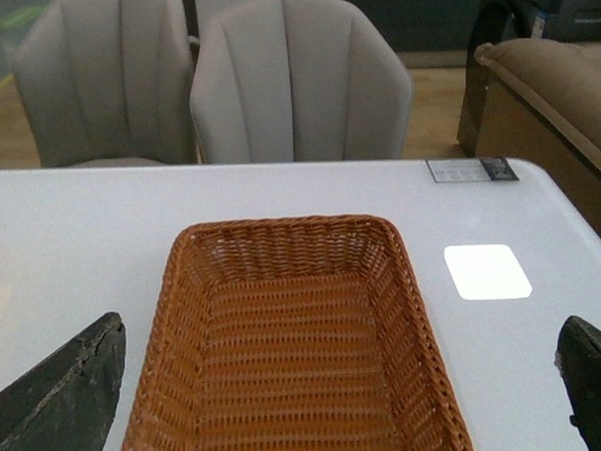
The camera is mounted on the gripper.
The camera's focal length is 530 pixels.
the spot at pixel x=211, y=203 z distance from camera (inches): 30
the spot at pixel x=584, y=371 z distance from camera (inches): 4
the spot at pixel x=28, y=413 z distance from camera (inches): 3
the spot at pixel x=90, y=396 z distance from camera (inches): 3
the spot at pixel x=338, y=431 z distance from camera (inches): 17
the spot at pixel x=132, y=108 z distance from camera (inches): 55
